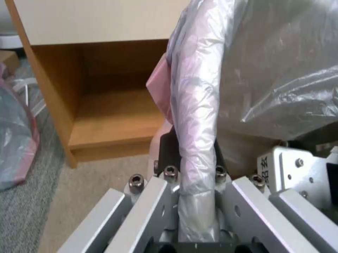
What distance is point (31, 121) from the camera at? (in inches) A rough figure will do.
20 in.
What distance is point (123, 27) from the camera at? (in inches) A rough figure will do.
13 in.
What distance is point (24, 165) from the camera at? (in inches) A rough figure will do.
18 in.
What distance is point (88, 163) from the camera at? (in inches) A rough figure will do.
20 in.
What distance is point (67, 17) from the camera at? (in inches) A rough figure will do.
12 in.
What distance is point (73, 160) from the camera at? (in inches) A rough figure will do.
19 in.
